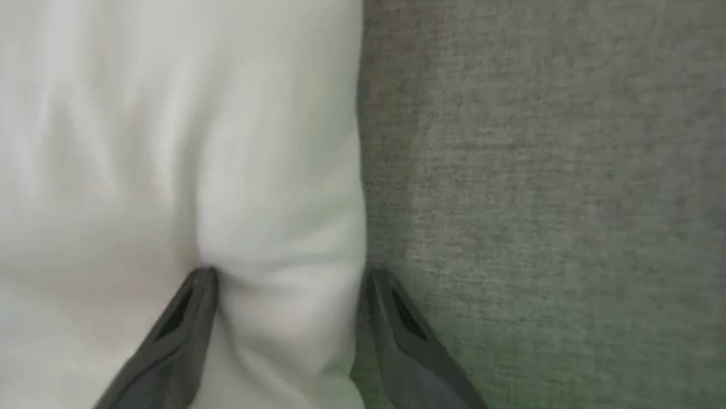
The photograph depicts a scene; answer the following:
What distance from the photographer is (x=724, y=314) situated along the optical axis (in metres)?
0.084

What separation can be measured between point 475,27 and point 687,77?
0.143 ft

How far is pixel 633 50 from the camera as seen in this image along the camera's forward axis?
0.099 metres

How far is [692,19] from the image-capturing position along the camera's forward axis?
98 millimetres

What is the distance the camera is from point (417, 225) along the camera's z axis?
4.06 inches

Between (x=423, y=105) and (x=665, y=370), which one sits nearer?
(x=665, y=370)

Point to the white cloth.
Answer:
[87, 133]

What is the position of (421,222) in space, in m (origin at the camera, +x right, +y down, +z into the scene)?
(0.013, 0.004, 0.103)

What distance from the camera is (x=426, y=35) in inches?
4.50

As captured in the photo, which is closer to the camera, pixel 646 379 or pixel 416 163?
pixel 646 379

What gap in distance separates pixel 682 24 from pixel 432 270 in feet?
0.229

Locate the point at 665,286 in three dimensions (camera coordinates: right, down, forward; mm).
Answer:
(57, 16, 88)

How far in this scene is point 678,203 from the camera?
0.090 metres

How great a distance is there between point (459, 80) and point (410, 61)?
1.4cm

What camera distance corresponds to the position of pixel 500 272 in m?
0.096

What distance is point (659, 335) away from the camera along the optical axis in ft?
0.283

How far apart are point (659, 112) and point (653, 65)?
10 millimetres
